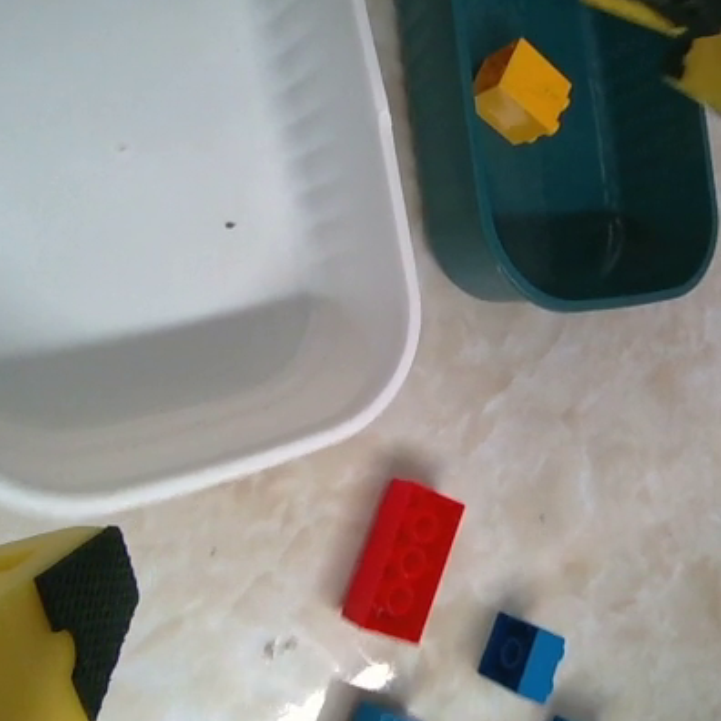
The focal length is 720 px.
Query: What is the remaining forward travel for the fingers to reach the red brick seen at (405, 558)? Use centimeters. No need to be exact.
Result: 16 centimeters.
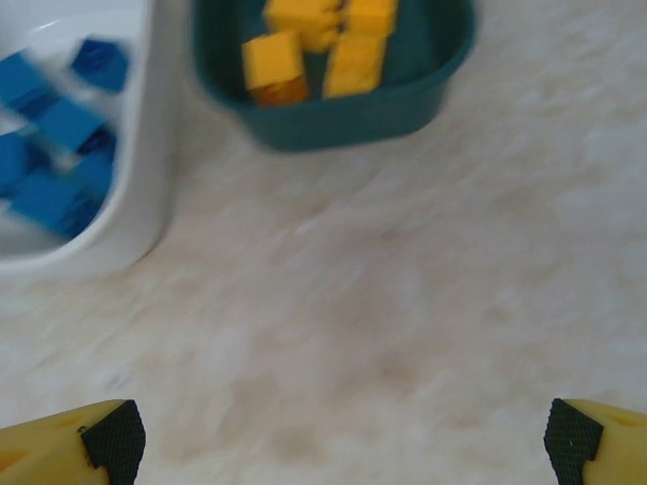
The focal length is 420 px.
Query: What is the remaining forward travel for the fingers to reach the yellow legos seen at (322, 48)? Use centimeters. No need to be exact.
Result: 27 centimeters.
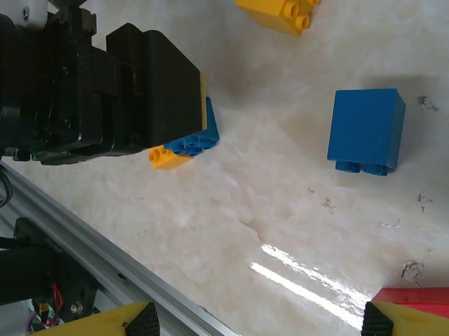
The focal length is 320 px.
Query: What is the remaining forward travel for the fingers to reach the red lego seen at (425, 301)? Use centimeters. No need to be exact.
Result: 5 centimeters.
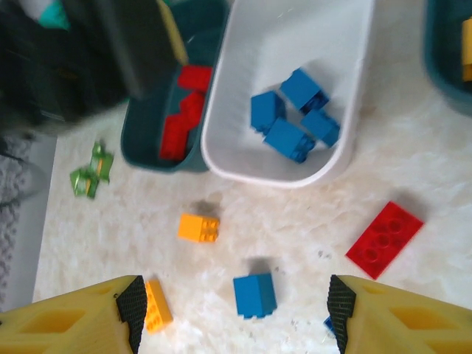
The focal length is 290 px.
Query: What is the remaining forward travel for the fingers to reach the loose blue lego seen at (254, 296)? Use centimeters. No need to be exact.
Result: 15 centimeters.
